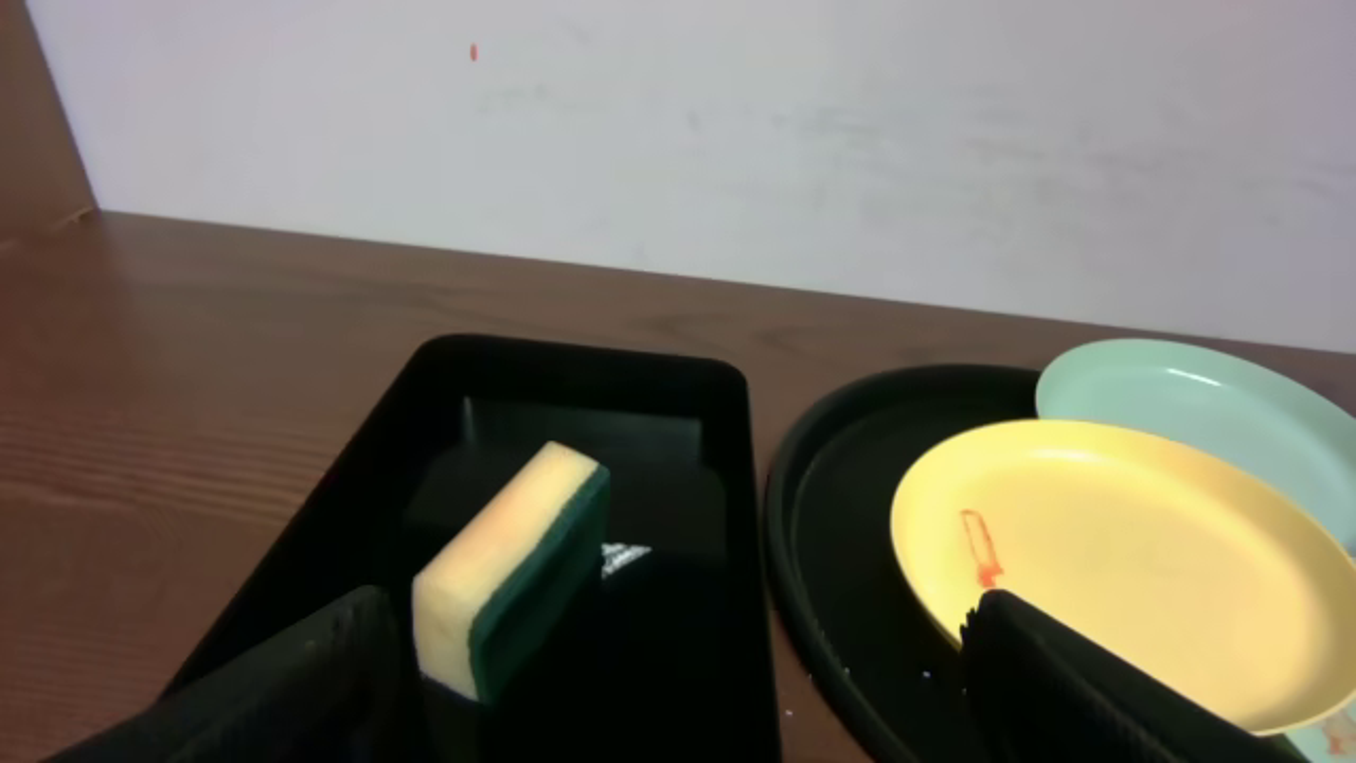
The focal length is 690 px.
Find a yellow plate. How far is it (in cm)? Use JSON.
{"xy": [1085, 516], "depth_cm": 34.9}
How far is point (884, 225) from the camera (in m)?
0.58
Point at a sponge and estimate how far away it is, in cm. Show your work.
Pixel: (501, 581)
Edges: (427, 673), (599, 464)
Apparent span = √((599 − 427)² + (673 − 464)²) = 271 px
True span ≈ 10.1 cm
Distance from the camera = focal length × true span / apparent span = 690 × 10.1 / 271 = 25.7 cm
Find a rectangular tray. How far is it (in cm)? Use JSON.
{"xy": [647, 681], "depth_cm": 27.2}
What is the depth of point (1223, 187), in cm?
54.6
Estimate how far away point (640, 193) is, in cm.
58.5
